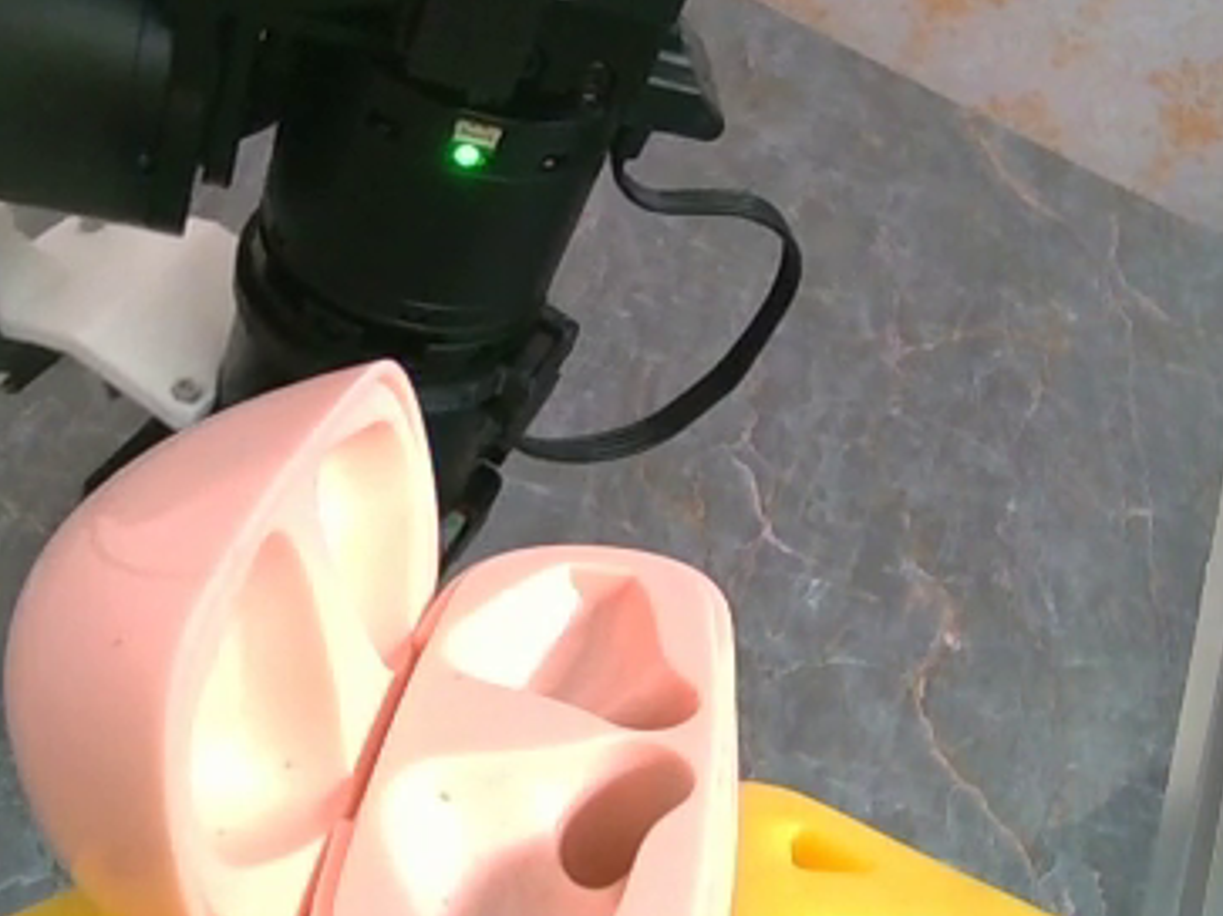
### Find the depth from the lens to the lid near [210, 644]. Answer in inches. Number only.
2.5

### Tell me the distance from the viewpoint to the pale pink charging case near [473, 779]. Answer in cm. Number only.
7.2

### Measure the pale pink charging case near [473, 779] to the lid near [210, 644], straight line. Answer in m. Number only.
0.018

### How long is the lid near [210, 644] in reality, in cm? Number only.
3.2

